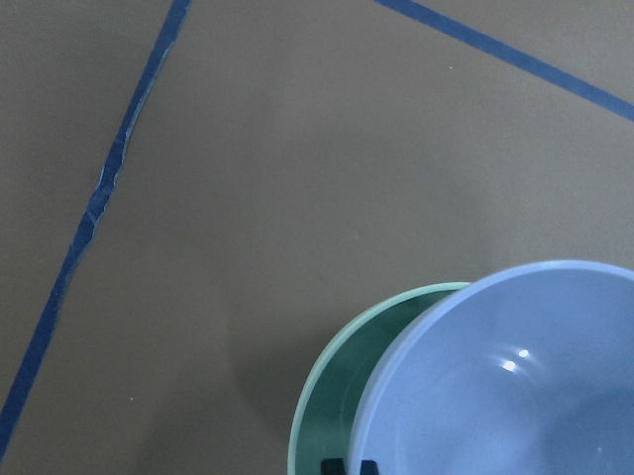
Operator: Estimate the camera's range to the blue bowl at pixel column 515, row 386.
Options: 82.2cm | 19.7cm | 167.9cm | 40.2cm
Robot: 19.7cm
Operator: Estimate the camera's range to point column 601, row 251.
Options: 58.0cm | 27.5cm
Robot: 27.5cm
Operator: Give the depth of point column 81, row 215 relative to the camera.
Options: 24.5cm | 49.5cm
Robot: 24.5cm
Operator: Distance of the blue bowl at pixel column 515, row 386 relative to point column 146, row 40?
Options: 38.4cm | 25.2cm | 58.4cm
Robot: 25.2cm
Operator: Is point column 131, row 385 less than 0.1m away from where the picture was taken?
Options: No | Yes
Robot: No
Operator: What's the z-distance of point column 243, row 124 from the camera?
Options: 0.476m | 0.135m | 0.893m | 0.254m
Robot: 0.254m
